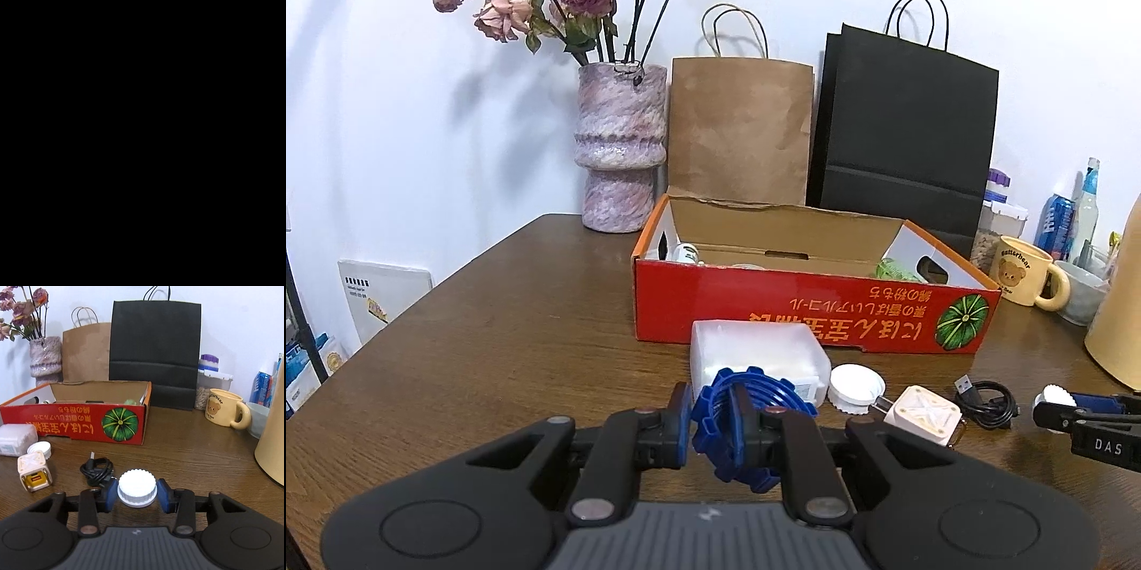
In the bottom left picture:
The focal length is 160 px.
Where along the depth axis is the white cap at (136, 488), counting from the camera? 127 millimetres
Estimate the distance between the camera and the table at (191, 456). 251 millimetres
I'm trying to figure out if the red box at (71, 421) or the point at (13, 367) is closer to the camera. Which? The red box at (71, 421)
